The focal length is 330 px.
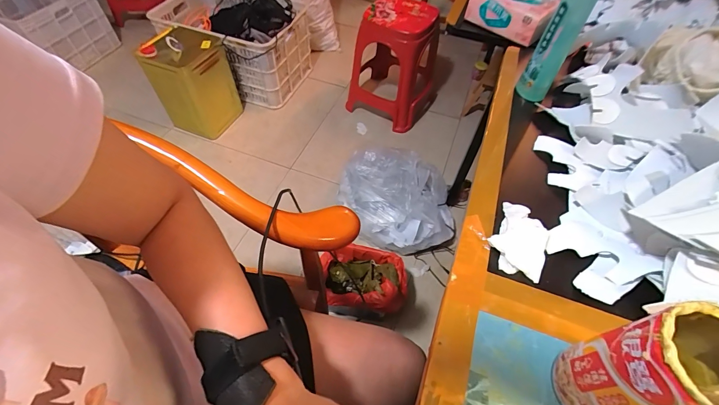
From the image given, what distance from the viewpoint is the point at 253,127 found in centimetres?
147.7

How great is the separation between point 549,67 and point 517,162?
12.8cm

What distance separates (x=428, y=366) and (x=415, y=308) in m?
0.827

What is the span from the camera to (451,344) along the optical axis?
285 millimetres

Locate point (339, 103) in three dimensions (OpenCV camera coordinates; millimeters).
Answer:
(-94, -466, 1547)

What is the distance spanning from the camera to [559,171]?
38.4 centimetres

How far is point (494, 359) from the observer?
0.277 m

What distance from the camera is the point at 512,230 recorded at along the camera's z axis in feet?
1.097

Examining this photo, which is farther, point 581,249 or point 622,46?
point 622,46

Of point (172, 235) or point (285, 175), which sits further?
point (285, 175)

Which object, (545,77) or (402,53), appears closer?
(545,77)

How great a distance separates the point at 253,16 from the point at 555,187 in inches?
50.37

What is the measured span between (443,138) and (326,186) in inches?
22.57

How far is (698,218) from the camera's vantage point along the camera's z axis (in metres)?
0.265

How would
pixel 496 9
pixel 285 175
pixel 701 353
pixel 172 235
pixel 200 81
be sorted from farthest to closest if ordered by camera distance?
pixel 285 175 → pixel 200 81 → pixel 496 9 → pixel 172 235 → pixel 701 353

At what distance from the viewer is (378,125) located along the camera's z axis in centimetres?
149.8

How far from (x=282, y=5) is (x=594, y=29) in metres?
1.262

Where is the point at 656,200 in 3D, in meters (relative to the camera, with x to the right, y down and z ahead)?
(0.264, -0.002, 0.291)

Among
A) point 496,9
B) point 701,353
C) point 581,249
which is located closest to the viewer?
point 701,353

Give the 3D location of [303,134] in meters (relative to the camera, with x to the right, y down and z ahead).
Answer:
(-0.258, -0.312, 1.497)

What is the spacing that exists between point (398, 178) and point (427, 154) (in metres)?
0.427

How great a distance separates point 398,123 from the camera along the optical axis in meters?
1.432

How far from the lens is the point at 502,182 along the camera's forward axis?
0.400 meters
